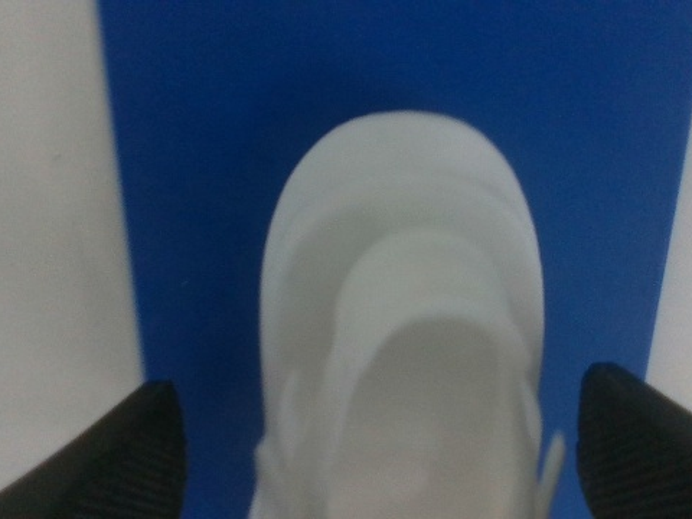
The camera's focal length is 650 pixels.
Length of the straight line joining the surface at <619, 215> and the surface at <577, 108> in centimetres? Digits only.
2.2
Let me check the distance from the surface at <41, 219> to the surface at <39, 130>. Answer in centimetres. Digits only.
1.6
Say how far the surface at <426, 407> is from the surface at <316, 107>. Answer in centimetres. Digits only.
6.0
Check whether the distance from the camera to the surface at <577, 108> is below 20 centimetres.
yes
